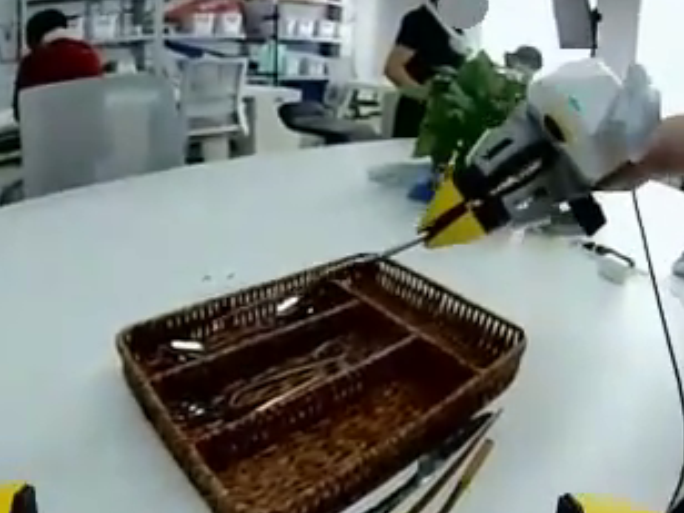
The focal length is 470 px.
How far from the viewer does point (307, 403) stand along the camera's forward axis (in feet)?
1.24

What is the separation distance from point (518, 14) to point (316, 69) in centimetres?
271.1

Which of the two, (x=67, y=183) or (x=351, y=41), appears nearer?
(x=67, y=183)

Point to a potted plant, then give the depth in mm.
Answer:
[463,103], 845 mm

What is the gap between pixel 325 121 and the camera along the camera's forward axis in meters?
2.30

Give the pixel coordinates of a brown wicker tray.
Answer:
(147, 360)

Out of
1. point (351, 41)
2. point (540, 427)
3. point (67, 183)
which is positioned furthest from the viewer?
point (351, 41)

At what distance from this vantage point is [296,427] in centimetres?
37.9

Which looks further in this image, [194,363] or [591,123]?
[194,363]

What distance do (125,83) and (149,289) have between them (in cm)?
84.3

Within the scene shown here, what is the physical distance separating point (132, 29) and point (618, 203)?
539.5cm

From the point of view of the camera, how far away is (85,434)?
34.6 centimetres

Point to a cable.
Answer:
(678, 380)

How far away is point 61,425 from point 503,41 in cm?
609.1

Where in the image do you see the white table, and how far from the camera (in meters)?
[12,360], 0.413 meters

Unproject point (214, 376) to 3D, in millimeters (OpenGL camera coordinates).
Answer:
(-116, -111, -408)

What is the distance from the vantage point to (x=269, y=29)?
12.795ft

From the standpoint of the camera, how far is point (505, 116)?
793mm

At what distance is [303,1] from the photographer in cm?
556.1

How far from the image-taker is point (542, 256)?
2.611 feet

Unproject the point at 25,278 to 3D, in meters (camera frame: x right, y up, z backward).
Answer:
(-0.466, -0.031, -0.577)
